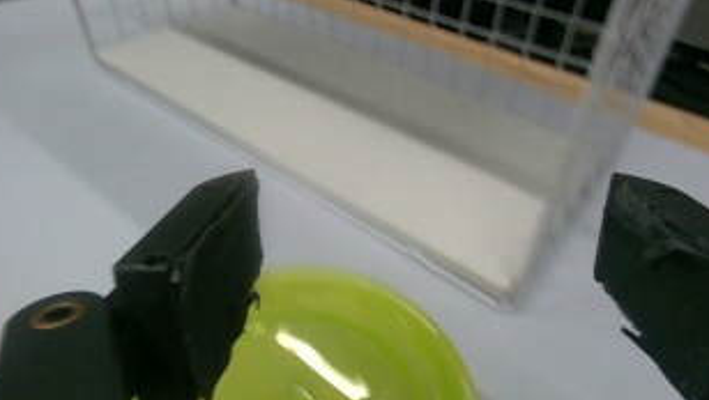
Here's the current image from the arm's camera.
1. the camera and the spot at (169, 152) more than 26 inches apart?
No.
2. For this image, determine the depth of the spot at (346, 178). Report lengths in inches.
The camera is 12.2 inches from the spot at (346, 178).
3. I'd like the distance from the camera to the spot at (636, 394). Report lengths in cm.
That's 22.1 centimetres.
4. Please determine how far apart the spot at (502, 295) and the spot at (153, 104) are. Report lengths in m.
Just about 0.300 metres.
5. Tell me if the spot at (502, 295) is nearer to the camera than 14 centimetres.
No.
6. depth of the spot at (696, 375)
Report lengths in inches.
I'd say 2.8 inches.
